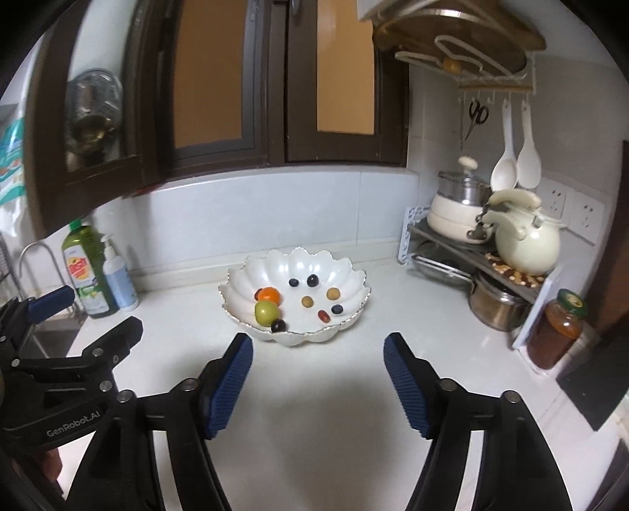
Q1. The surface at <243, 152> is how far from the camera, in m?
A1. 0.587 metres or so.

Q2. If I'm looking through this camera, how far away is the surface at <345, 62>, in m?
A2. Approximately 0.473 metres.

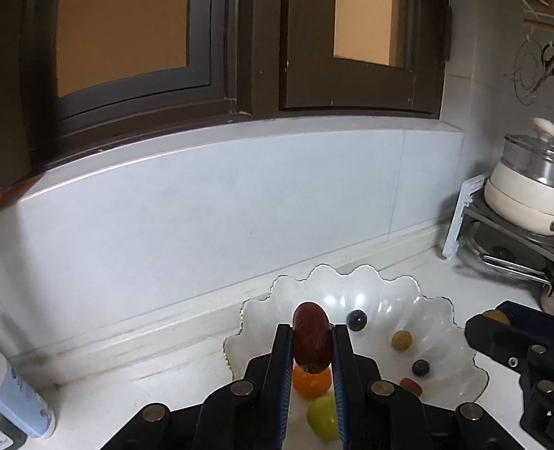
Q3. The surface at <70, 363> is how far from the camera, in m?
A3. 0.289 metres or so.

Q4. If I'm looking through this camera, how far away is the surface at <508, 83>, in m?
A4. Approximately 0.413 metres.

